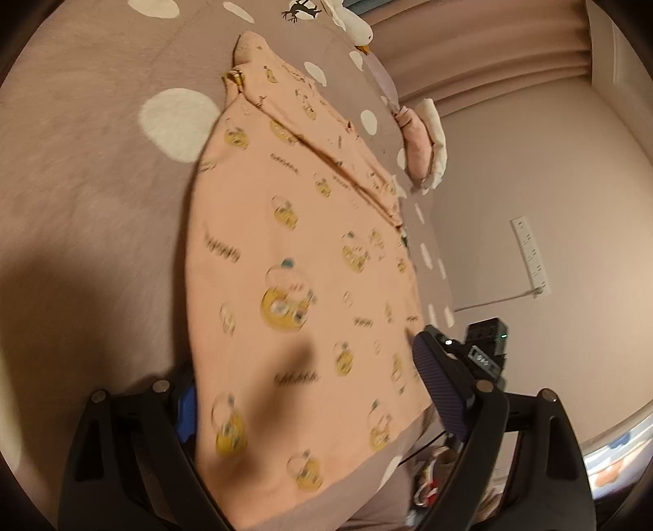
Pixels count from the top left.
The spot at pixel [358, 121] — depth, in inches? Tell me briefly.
The spot at pixel [358, 121] sits 19.2in from the camera.
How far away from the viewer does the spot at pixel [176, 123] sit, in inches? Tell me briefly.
In this image, the depth of the spot at pixel [176, 123] is roughly 4.5in.
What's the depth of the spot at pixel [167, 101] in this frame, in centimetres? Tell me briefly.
Along the camera's viewing axis, the spot at pixel [167, 101] is 10.9cm out.
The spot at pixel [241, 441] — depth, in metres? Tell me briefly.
The spot at pixel [241, 441] lies at roughly 0.090m from the camera.
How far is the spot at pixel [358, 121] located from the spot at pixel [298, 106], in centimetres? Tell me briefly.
Going straight from the spot at pixel [358, 121] to the spot at pixel [298, 106] covers 29.7cm.
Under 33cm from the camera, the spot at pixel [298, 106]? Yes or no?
Yes.
